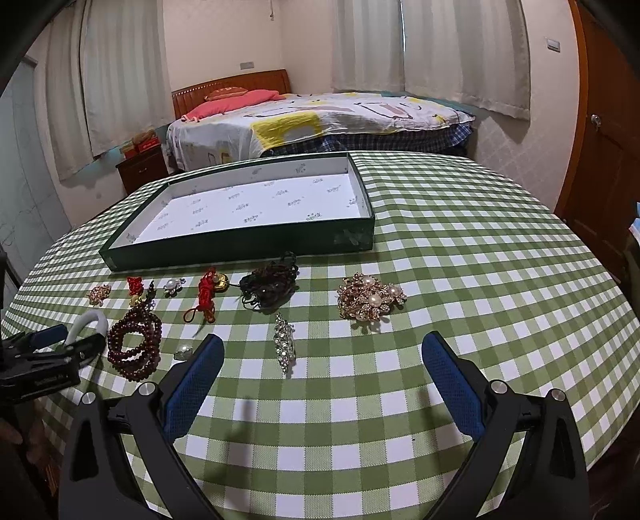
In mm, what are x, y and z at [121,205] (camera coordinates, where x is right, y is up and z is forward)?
(-531, 164, 468)

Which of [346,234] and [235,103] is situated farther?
[235,103]

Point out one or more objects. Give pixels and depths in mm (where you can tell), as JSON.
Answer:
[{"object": "bangle", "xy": [88, 322]}, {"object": "silver brooch", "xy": [285, 344], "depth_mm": 152}, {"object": "gold pearl brooch", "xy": [369, 298], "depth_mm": 164}]

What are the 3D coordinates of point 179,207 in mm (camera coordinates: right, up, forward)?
(-238, 101, 347)

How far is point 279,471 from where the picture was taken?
9.4 centimetres

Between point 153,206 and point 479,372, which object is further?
point 153,206

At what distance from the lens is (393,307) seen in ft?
0.57

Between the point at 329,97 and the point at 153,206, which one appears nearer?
the point at 153,206

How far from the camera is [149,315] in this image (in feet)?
0.57

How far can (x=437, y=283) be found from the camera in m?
0.19

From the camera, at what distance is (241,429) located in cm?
11.2

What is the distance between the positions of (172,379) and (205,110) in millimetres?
2296

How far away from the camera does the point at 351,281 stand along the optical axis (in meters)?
0.18

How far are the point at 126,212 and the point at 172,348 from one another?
1.389ft

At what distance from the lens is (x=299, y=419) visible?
11.7cm

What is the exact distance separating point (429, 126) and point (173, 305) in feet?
4.03

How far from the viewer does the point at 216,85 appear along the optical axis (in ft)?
6.03

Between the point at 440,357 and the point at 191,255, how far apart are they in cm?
22.8
